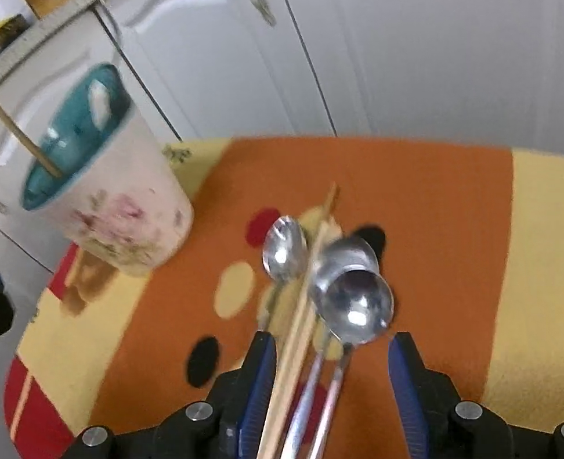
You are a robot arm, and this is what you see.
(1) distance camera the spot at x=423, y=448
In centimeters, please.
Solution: About 6.5 centimeters from the camera.
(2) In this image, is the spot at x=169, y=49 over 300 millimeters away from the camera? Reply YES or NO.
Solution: YES
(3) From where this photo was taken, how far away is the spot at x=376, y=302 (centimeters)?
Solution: The camera is 18.2 centimeters from the spot at x=376, y=302.
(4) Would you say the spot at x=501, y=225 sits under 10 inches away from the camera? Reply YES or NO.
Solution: YES
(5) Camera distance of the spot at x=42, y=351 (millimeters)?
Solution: Roughly 297 millimeters.
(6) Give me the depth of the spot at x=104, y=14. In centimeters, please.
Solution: It's roughly 62.2 centimeters from the lens.
